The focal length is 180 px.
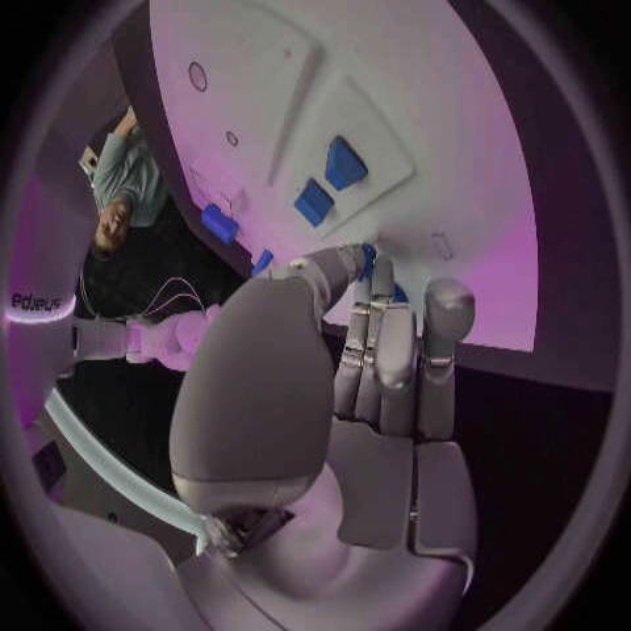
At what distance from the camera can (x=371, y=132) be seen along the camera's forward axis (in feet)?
0.220

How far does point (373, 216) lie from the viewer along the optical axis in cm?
11.6

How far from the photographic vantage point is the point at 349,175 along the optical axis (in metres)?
0.080

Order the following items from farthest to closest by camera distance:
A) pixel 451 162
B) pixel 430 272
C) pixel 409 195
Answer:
1. pixel 430 272
2. pixel 409 195
3. pixel 451 162

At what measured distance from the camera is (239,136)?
0.105 meters

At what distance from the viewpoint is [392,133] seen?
65mm

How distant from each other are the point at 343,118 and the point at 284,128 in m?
0.041

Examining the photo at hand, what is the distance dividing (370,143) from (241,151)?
0.111m

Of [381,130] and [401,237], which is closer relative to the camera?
[381,130]

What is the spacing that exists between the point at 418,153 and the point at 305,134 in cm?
6.6

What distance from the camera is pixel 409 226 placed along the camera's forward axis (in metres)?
0.105

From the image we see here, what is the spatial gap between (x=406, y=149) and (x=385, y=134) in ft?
0.041

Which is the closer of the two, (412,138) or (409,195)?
(412,138)

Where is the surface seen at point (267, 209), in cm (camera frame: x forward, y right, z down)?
(18.4, -5.6, -9.6)

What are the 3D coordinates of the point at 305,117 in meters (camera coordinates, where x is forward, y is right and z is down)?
(0.080, -0.007, -0.092)

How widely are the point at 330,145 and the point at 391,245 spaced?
75 mm

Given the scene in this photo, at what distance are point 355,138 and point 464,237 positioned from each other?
7.8 cm

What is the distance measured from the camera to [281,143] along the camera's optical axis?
0.330ft

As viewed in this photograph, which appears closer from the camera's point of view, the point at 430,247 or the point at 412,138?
the point at 412,138

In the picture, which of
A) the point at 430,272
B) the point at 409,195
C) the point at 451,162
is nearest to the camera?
the point at 451,162

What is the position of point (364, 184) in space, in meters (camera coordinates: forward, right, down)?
(0.091, 0.027, -0.061)

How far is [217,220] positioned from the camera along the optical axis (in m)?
0.247

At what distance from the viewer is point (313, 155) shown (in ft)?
0.316
